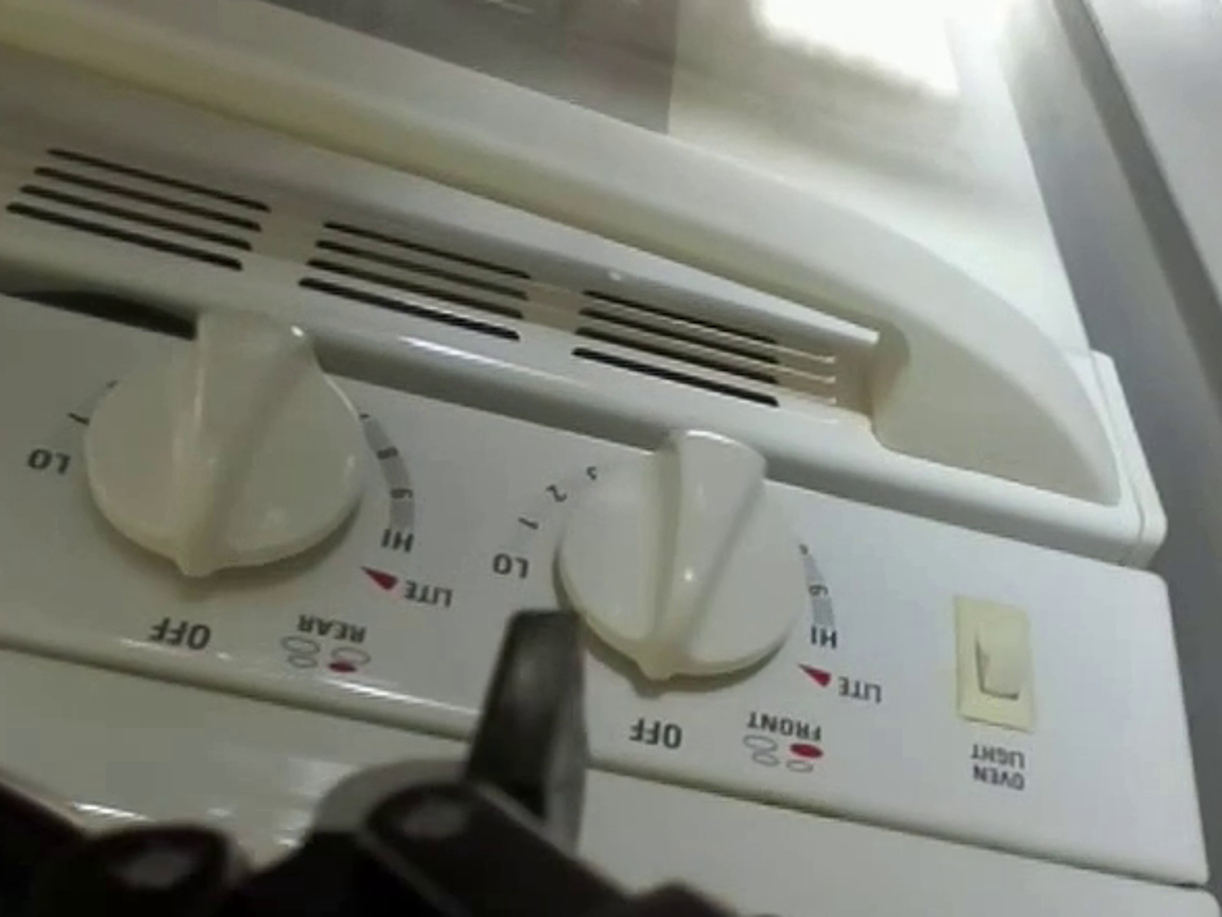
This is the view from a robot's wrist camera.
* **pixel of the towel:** Not in this picture
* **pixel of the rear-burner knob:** (227, 451)
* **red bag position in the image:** Not in this picture
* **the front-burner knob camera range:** 29.4 cm
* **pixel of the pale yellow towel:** Not in view
